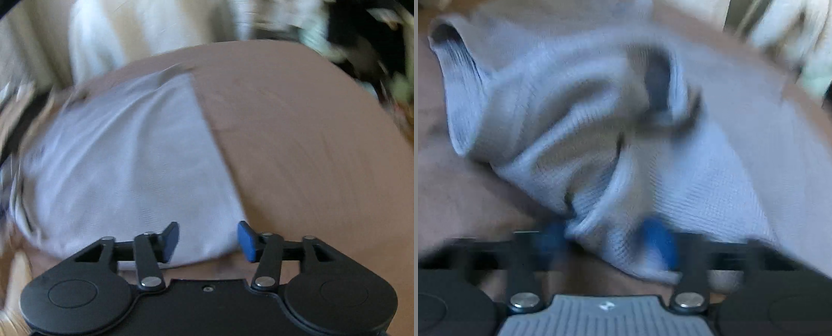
(1) Given the surface at (697,240) and the surface at (566,136), return the one closer to the camera. Use a full sentence.
Solution: The surface at (697,240) and the surface at (566,136) differ in depth, and the closer of them is the surface at (697,240).
(2) Given the surface at (572,264) and the surface at (745,14), return the one closer to the camera. Use a full sentence.
Solution: The surface at (572,264) and the surface at (745,14) differ in depth, and the closer of them is the surface at (572,264).
(3) Given the surface at (506,113) and the surface at (687,283), return the one closer to the camera. Use a full sentence.
Solution: The surface at (506,113) and the surface at (687,283) differ in depth, and the closer of them is the surface at (687,283).
(4) how far is it the pale blue-grey garment at (563,117) to the surface at (506,113)
Report lengths in centimeters. Use a full sentence.
Solution: A straight line from the pale blue-grey garment at (563,117) to the surface at (506,113) would be 2.8 cm long.
(5) How far is it from the surface at (566,136) over to the surface at (745,14), in centimeters? Use a full sentence.
Solution: The estimated distance from the surface at (745,14) to the surface at (566,136) is 127.2 cm.
(6) Checking: how far is the pale blue-grey garment at (563,117) from my camera right now, in centimeters? Use a full sentence.
Solution: The pale blue-grey garment at (563,117) is at a depth of 13.2 cm.
